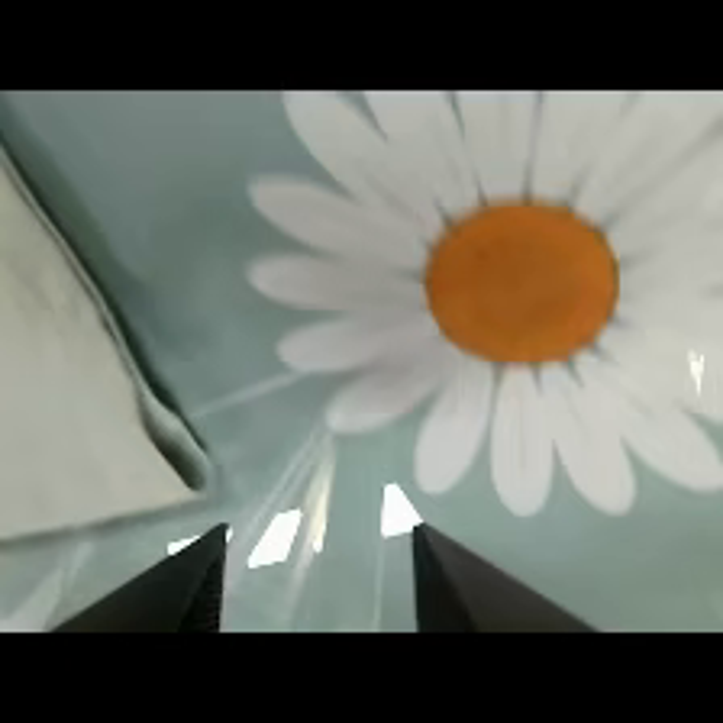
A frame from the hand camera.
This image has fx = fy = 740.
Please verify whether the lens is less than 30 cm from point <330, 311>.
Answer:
yes
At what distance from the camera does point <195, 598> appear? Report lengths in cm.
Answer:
~15.8 cm
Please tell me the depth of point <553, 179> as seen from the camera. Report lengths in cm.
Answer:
~14.9 cm
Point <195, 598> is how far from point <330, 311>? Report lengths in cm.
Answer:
~7.6 cm
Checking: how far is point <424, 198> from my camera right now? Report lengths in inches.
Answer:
~6.3 in
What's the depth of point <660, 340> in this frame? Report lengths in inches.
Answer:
~6.3 in
